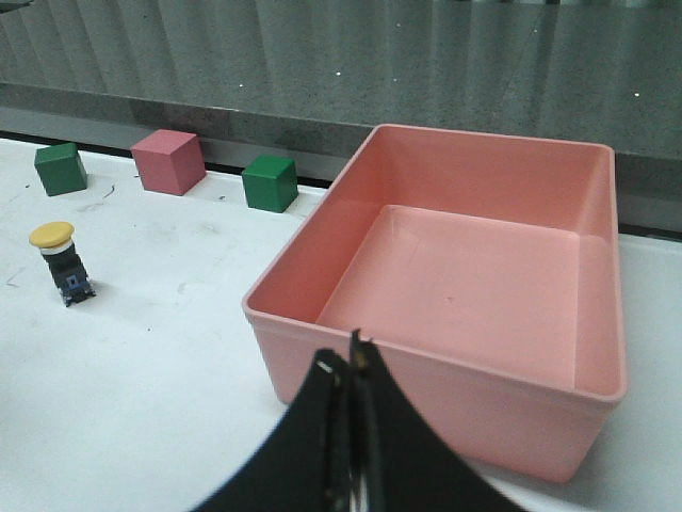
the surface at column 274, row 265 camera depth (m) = 0.392
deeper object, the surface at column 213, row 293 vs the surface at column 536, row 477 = surface at column 213, row 293
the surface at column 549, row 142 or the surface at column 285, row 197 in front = surface at column 549, row 142
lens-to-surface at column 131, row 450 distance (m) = 0.392
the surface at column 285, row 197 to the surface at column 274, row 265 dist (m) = 0.256
